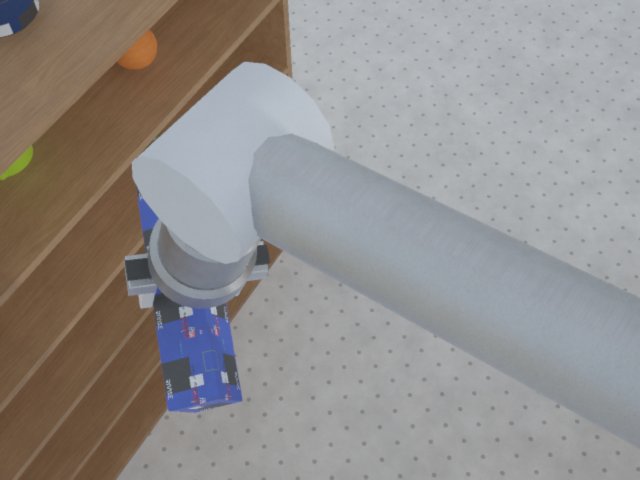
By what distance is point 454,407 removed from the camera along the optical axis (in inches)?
57.14

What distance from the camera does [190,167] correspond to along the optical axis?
0.370 m

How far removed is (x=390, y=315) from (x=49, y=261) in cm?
70.1

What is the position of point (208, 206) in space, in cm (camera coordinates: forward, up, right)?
(37.5, 1.6, -5.2)

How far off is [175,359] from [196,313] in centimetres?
3.8

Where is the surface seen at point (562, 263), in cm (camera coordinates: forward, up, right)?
(33.6, -1.0, 10.2)

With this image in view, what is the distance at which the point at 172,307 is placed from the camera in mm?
609

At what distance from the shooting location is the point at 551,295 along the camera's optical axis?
0.321 metres

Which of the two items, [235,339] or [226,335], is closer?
[226,335]

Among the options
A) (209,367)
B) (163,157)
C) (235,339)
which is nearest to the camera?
(163,157)

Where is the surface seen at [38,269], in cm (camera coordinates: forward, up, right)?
(107.5, -4.0, -37.8)

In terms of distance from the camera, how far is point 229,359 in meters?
0.620

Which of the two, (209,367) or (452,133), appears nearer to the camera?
(209,367)

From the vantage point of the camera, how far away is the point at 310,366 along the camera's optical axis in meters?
1.499

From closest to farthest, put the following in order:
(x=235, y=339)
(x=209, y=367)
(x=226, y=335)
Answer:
1. (x=209, y=367)
2. (x=226, y=335)
3. (x=235, y=339)

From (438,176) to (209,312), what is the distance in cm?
119.7

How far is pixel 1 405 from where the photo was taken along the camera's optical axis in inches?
38.33

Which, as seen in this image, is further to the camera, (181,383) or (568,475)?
(568,475)

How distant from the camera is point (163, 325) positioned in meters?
0.608

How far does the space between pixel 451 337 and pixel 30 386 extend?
94.4 centimetres

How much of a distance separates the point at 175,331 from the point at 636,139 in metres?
1.468

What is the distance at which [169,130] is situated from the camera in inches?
15.39

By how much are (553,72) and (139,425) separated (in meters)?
1.237
